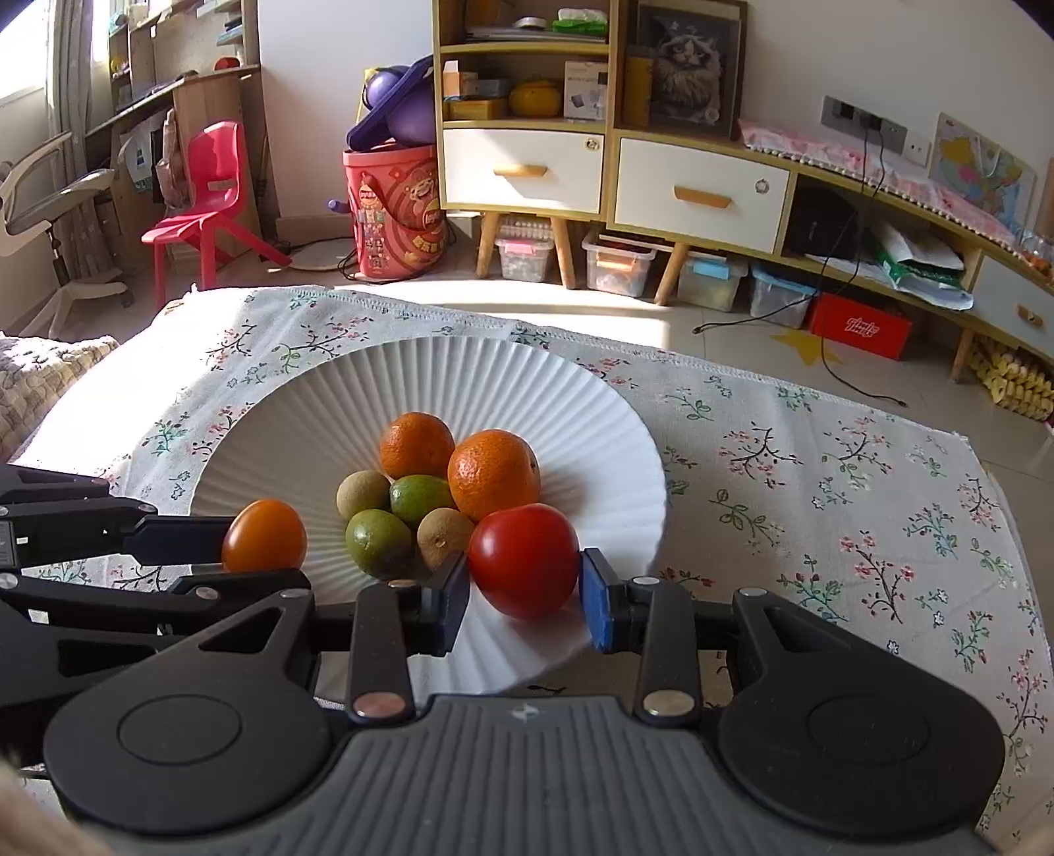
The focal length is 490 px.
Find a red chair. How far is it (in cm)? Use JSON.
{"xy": [205, 198], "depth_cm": 114.3}
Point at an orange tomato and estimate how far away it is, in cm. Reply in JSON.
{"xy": [265, 535], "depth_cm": 15.5}
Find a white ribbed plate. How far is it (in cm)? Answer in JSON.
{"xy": [514, 389], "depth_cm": 26.6}
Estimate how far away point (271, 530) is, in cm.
15.7
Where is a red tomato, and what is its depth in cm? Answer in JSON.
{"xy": [524, 561], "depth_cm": 13.1}
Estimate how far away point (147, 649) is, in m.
0.078
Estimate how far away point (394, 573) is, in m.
0.194
